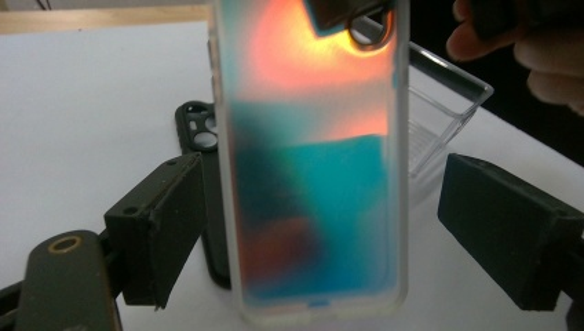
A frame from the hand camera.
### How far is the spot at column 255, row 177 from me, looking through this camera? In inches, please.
~4.2 in

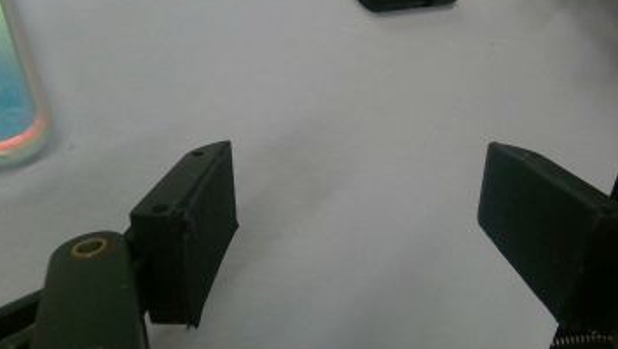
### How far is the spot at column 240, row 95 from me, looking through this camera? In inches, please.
~6.1 in

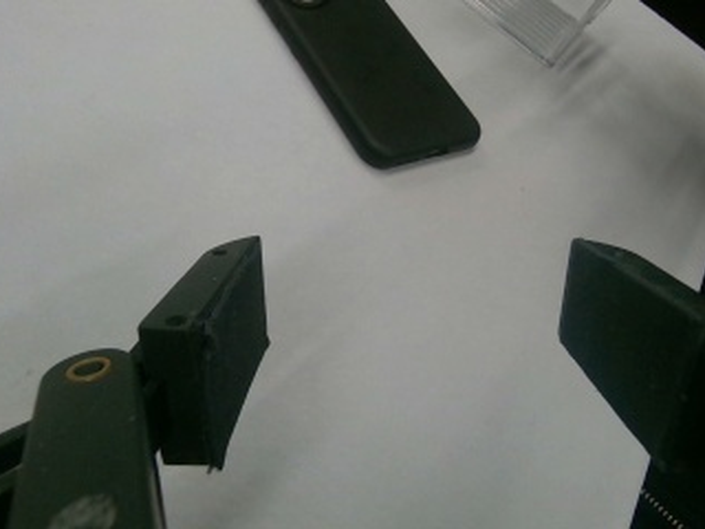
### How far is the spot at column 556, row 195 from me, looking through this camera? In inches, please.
~10.4 in

